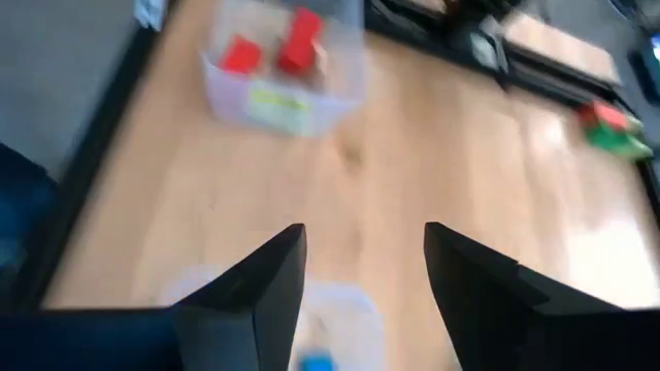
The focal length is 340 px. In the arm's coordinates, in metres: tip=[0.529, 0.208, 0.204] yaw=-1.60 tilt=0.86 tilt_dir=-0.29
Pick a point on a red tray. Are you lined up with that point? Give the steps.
Red tray: at (278, 71)
Spot straight below the gripper: (272, 307)
Gap right in the picture ≈ -0.017 m
Gap up in the picture ≈ 0.239 m
Picture right, in the arm's axes = (cos(yaw), sin(yaw)) = (cos(-1.60), sin(-1.60)) = (-0.029, -1.000)
Picture up, in the arm's axes = (-sin(yaw), cos(yaw)) = (1.000, -0.029)
Move = gap right · picture right + gap up · picture up = -0.017 · (-0.029, -1.000) + 0.239 · (1.000, -0.029) = (0.239, 0.010) m
New position = tip + move = (0.529, 0.208) + (0.239, 0.010) = (0.768, 0.218) m
Distance to move = √(0.239² + 0.010²) = 0.239 m
Lined up (within 0.02 m)? 0.239 ≥ 0.02, so no
